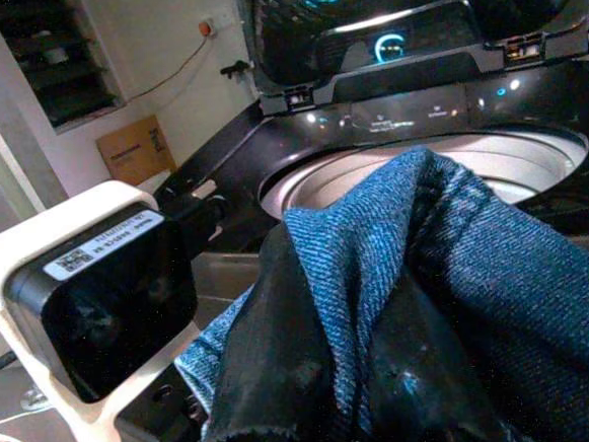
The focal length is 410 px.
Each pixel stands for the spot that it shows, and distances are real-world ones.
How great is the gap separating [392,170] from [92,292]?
78 millimetres

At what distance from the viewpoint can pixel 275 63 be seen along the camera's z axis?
0.667m

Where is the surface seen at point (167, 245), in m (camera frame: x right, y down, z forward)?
(-0.037, 0.007, 0.121)

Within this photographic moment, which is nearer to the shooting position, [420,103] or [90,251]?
[90,251]

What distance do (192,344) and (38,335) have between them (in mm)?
36

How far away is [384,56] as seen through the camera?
60.3 centimetres

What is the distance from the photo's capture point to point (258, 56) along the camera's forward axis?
2.212 ft

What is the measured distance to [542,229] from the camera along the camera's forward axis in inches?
3.12

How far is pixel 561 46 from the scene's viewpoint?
49.2cm

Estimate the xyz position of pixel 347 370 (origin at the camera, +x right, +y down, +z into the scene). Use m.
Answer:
(0.008, 0.022, 0.061)

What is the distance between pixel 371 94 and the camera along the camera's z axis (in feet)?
2.086

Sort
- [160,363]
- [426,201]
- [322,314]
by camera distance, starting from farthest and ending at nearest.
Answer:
[160,363]
[426,201]
[322,314]

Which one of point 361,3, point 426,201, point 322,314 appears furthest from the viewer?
point 361,3

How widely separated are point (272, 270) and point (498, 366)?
51mm

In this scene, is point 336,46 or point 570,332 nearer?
point 570,332

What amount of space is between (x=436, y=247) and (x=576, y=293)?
0.025 meters

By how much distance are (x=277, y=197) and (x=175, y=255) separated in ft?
1.748

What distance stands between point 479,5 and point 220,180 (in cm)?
41.1

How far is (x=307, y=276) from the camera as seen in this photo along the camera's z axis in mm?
66

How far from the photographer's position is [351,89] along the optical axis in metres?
0.643

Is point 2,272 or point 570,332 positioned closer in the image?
point 570,332

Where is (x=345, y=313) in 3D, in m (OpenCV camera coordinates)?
(0.008, 0.014, 0.063)

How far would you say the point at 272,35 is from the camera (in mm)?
649
